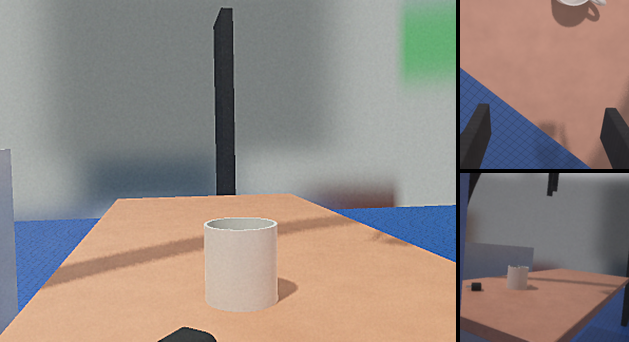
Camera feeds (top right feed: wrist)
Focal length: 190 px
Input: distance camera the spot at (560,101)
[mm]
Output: 497 mm.
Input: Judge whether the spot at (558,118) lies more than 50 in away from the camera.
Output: no
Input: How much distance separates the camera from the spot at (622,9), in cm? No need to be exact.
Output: 41 cm.
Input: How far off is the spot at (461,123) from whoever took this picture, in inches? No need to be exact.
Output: That's 50 in.
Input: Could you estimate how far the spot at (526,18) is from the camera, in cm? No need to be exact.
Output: About 41 cm from the camera.
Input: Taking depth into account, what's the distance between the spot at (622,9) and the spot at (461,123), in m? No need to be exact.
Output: About 1.19 m apart.
